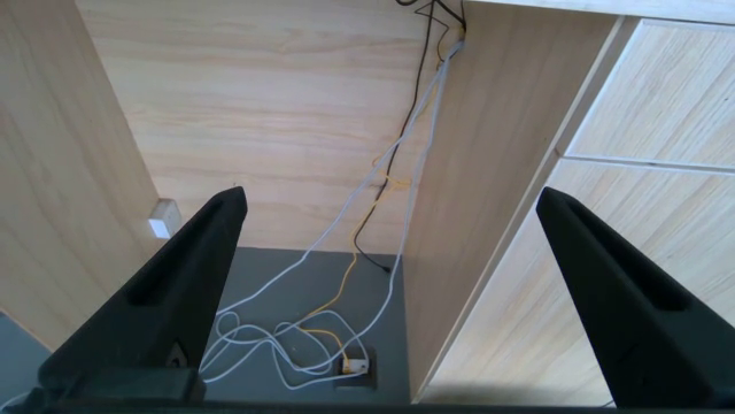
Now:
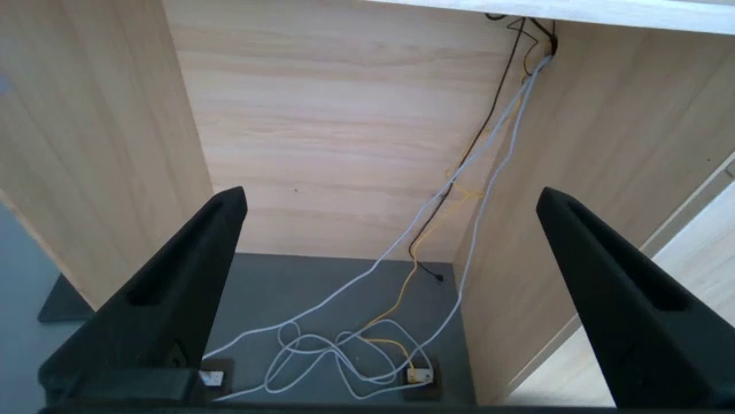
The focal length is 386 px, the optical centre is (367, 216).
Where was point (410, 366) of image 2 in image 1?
[344, 356]
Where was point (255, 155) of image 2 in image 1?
[188, 145]
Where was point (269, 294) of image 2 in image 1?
hidden
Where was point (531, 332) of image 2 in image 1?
[442, 321]
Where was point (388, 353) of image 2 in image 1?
[325, 344]
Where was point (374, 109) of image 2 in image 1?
[298, 98]
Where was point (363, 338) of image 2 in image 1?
[302, 329]
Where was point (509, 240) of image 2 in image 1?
[433, 230]
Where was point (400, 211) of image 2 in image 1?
[340, 202]
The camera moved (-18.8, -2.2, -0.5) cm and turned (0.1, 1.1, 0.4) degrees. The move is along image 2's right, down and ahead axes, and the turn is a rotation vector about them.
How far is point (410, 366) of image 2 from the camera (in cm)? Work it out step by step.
Same point in image 1: (344, 356)
Lens distortion: small
With the camera's turn undone = (344, 356) rotated by (-0.1, -1.1, -0.4) degrees = (338, 357)
Disparity in x = 338 - 410 = -72 px
Pixels from centre = 338 - 367 = -29 px
Depth = (focal length · move right - pixels from centre · move ahead) / disparity = (386 · (-18.8) - (-29) · (-0.5)) / (-72) = (-7256.8 - 14.5) / (-72) = -7271.3 / (-72) = 101.0 cm
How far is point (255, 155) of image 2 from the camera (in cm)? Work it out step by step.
Same point in image 1: (188, 145)
Lens distortion: small
With the camera's turn undone = (188, 145) rotated by (-0.1, -1.1, -0.4) degrees = (178, 146)
Disparity in x = 178 - 255 = -77 px
Pixels from centre = 178 - 367 = -189 px
Depth = (focal length · move right - pixels from centre · move ahead) / disparity = (386 · (-18.8) - (-189) · (-0.5)) / (-77) = (-7256.8 - 94.5) / (-77) = -7351.3 / (-77) = 95.5 cm
